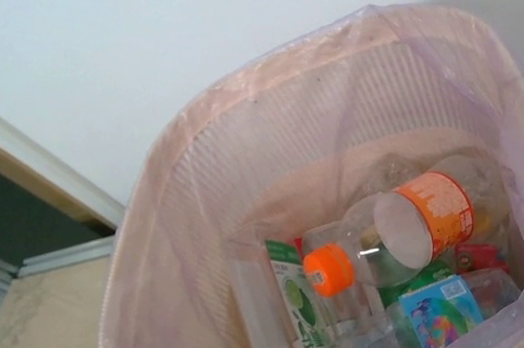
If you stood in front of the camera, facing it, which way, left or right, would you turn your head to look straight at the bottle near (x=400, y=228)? Left.
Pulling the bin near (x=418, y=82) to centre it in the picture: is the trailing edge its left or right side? Right.
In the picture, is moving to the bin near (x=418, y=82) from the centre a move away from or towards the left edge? Away from.
